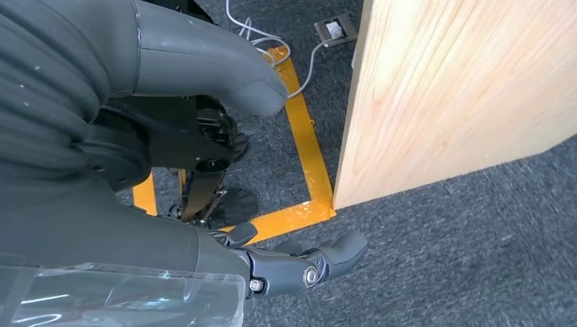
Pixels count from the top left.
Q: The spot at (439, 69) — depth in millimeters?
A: Approx. 280 millimetres.
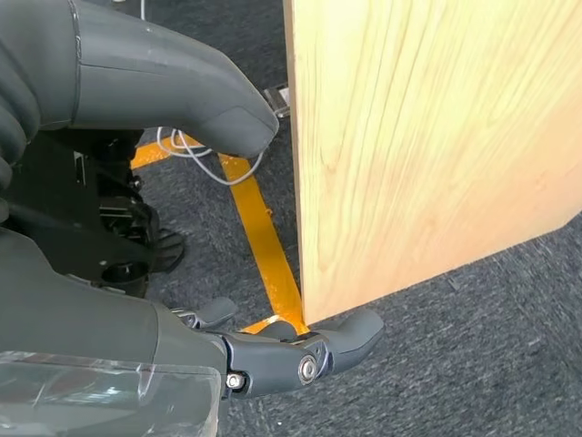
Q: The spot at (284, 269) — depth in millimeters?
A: Approx. 778 millimetres.
